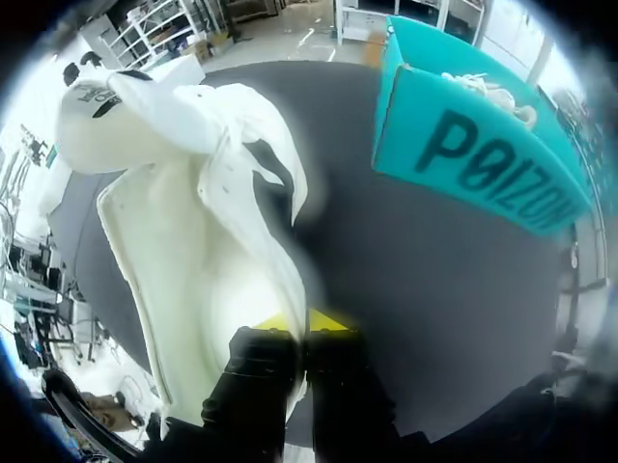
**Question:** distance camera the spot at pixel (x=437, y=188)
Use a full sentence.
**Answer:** The spot at pixel (x=437, y=188) lies at roughly 22 cm from the camera.

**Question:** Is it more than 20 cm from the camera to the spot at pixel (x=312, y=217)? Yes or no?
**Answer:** yes

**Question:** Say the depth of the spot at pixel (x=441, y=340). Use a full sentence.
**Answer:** The distance between the lens and the spot at pixel (x=441, y=340) is 18 cm.

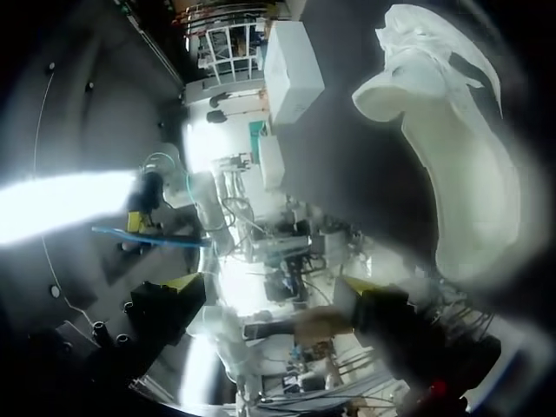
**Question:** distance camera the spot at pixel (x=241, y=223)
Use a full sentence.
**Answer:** The spot at pixel (x=241, y=223) lies at roughly 198 cm from the camera.

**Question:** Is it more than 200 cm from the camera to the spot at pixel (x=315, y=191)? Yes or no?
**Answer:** no

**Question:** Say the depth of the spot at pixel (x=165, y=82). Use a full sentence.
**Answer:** The distance between the lens and the spot at pixel (x=165, y=82) is 303 cm.

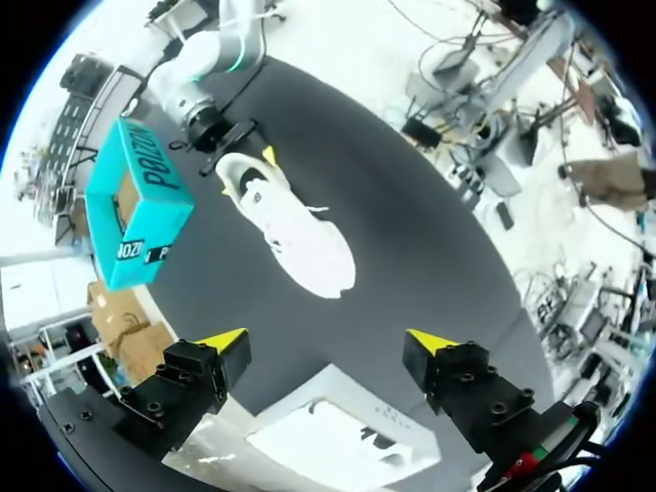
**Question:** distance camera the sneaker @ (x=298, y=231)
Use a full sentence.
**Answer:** The sneaker @ (x=298, y=231) lies at roughly 30 cm from the camera.

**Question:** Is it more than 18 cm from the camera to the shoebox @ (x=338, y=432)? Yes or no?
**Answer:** yes

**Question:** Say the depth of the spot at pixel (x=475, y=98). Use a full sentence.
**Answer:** The distance between the lens and the spot at pixel (x=475, y=98) is 64 cm.

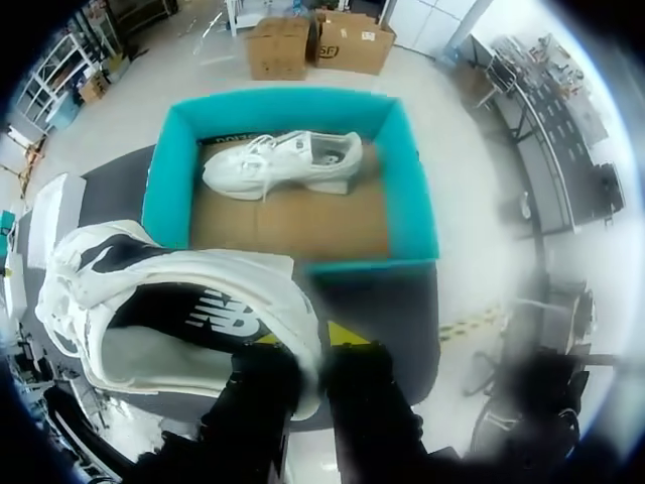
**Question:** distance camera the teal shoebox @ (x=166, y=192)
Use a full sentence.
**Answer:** The teal shoebox @ (x=166, y=192) lies at roughly 27 cm from the camera.

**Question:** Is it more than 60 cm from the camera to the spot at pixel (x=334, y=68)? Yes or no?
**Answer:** yes

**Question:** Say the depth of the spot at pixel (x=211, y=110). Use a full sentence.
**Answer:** The distance between the lens and the spot at pixel (x=211, y=110) is 29 cm.

